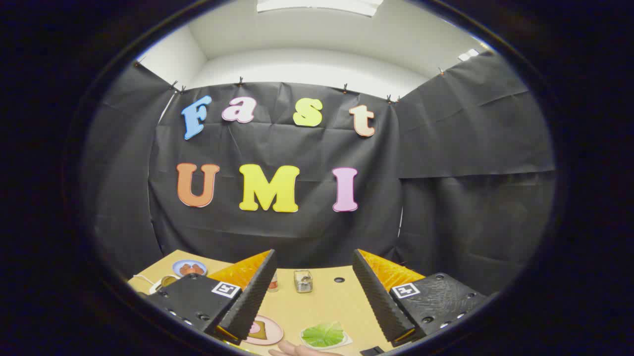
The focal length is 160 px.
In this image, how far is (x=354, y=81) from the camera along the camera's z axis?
1.102 metres

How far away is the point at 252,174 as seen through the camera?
2.893ft

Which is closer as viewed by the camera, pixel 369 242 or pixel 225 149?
pixel 225 149

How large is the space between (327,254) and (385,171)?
29.89 inches

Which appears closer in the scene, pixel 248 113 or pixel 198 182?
pixel 198 182

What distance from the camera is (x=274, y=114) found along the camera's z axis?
0.926 meters

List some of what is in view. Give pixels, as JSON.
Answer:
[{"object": "pale tray", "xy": [346, 340]}, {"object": "pink plate", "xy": [275, 337]}]

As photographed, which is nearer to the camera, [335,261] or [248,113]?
[248,113]

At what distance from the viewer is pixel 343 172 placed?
1.001 m

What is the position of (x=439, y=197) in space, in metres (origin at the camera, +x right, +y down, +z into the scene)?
(0.673, 0.107, 0.723)

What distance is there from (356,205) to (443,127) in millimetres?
806

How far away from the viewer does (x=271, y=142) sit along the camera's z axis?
912 mm

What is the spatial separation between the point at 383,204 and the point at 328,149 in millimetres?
563

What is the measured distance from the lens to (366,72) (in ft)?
3.705

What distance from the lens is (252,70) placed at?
90.8 centimetres

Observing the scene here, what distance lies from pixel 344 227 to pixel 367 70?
5.261 feet

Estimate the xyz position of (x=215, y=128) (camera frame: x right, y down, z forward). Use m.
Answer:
(-0.695, -0.396, 0.821)

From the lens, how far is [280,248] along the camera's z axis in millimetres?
881
